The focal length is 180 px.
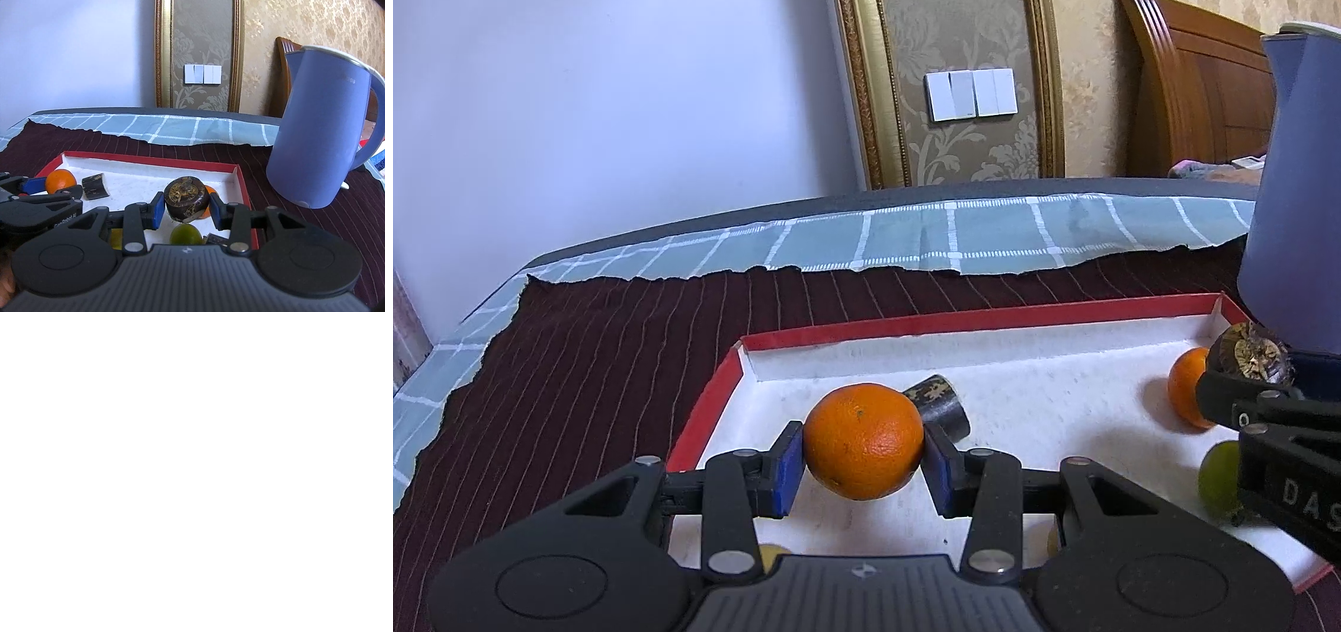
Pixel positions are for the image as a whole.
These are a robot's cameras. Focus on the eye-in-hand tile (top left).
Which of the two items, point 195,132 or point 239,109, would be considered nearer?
point 195,132

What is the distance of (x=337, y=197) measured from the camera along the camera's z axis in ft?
0.758

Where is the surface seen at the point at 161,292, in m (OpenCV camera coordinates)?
(-0.007, 0.038, 0.037)

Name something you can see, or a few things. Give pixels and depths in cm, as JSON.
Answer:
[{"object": "yellowish fruit", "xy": [116, 237], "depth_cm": 15.3}, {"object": "dark brown round fruit", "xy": [186, 200], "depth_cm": 12.8}, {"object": "blue kettle", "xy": [322, 129], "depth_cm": 18.1}, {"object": "green fruit", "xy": [185, 234], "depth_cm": 16.4}]

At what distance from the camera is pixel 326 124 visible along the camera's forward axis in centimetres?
17.5

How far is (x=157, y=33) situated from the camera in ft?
2.065

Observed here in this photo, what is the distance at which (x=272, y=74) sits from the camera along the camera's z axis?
0.849 meters

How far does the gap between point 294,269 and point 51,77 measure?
1.124 metres

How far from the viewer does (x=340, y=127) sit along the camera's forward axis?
16.5cm

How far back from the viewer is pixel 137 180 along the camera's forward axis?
27.5 centimetres

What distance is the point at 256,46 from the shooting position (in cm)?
76.6

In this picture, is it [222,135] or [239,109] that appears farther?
[239,109]

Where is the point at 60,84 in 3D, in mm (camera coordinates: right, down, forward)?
(-688, -369, 750)

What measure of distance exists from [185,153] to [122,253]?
294mm

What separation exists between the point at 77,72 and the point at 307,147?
0.995 m

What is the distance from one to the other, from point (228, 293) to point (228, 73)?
2.855ft

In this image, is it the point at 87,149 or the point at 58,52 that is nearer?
the point at 87,149

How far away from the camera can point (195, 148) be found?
0.355 metres
